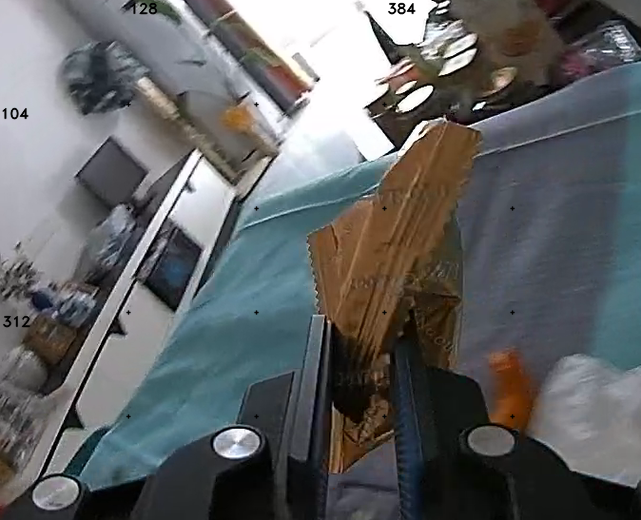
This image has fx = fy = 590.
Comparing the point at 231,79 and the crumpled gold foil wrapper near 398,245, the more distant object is the point at 231,79.
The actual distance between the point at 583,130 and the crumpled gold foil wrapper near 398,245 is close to 218 mm.
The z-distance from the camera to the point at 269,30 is 3796 mm.
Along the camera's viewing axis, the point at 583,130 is 283 mm out.
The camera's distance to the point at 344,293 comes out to 118 mm.
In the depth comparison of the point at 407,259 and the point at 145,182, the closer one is the point at 407,259.
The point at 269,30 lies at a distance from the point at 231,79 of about 681 mm.
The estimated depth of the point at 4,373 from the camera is 1848 mm.
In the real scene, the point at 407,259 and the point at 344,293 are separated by 15 mm, point to point.
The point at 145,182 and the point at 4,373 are 1483 mm apart.
